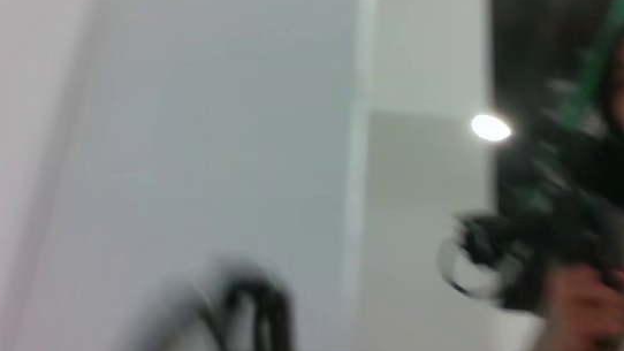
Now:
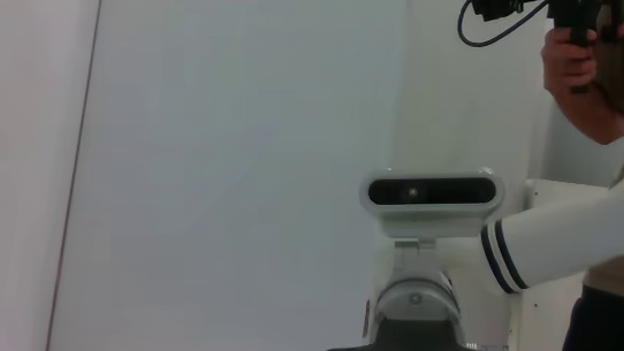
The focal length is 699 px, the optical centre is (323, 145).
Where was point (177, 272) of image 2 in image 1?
out of view
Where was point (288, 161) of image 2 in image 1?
out of view
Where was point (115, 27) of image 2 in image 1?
[40, 310]
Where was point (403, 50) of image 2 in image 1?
[354, 334]
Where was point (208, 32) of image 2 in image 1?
[142, 315]
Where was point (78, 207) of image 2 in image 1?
out of view
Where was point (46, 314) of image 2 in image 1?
out of view
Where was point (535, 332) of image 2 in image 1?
out of view
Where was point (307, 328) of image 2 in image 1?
out of view
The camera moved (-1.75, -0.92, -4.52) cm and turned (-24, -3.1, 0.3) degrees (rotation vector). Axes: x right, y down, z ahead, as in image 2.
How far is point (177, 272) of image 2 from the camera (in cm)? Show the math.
In image 1: out of view, so can't triangulate
Depth by eye: about 79.7 cm
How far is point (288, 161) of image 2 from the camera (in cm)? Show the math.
In image 1: out of view, so can't triangulate
Depth by eye: about 78.6 cm
